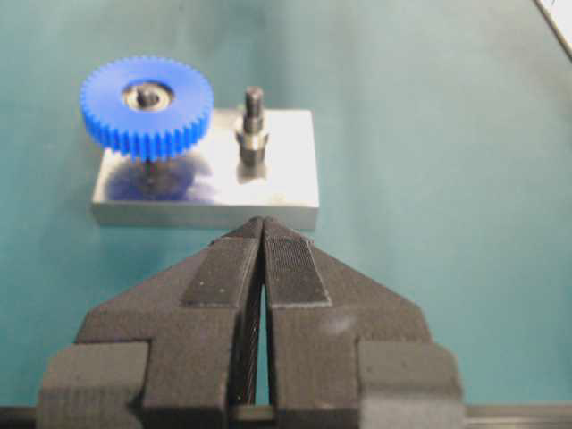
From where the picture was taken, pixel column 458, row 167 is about 45cm away.
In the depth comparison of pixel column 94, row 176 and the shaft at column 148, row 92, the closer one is the shaft at column 148, row 92.
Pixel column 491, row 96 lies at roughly 51cm from the camera.
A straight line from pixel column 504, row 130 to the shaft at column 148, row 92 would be 30cm long.
